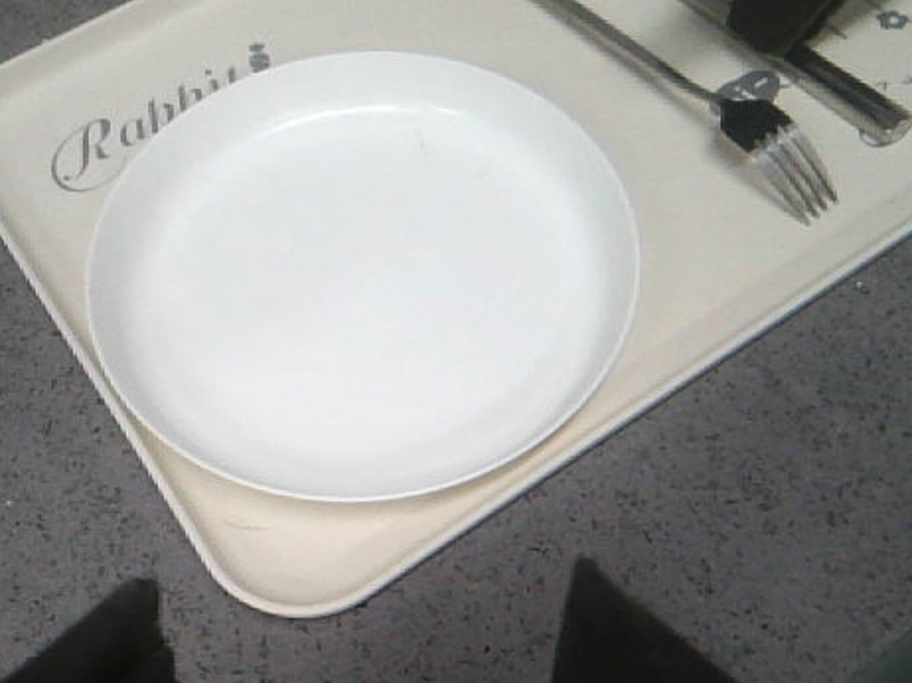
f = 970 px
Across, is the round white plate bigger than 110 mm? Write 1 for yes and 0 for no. 1
